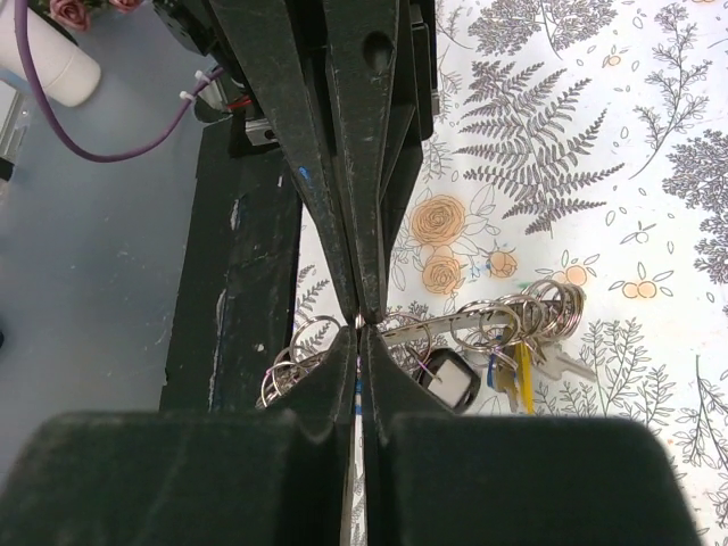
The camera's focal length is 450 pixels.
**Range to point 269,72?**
12.1 centimetres

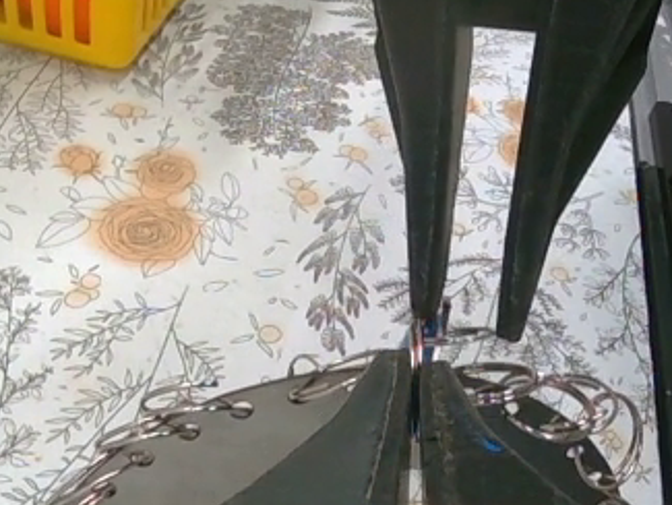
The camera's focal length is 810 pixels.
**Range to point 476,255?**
39.0 centimetres

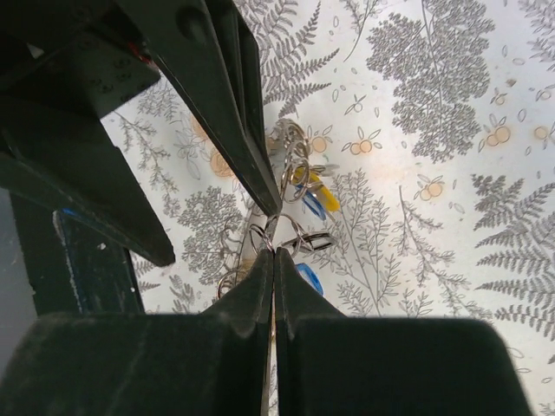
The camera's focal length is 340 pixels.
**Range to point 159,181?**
31.1 centimetres

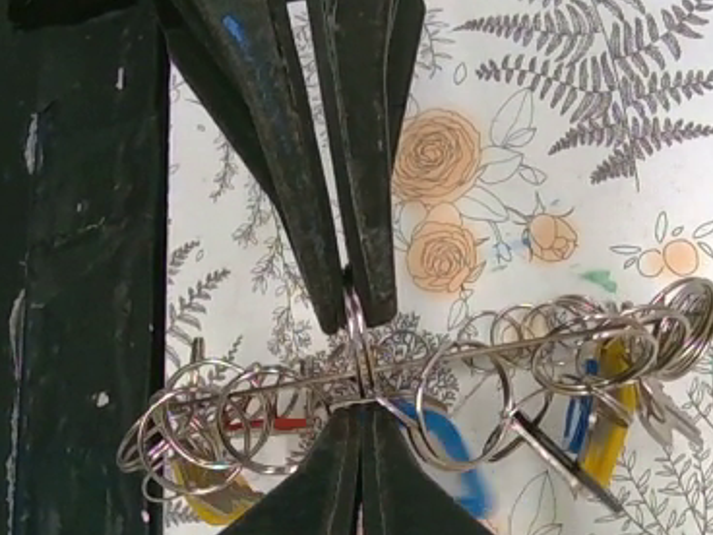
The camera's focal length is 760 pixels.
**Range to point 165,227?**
32.6 centimetres

